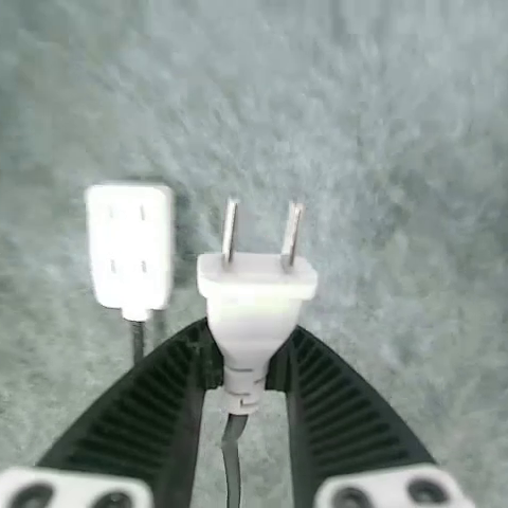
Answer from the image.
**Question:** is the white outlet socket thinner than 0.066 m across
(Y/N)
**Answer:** Y

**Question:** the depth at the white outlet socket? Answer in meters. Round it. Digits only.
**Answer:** 0.19

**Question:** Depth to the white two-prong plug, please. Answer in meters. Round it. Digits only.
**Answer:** 0.11

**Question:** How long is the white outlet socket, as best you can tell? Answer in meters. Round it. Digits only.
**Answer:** 0.06

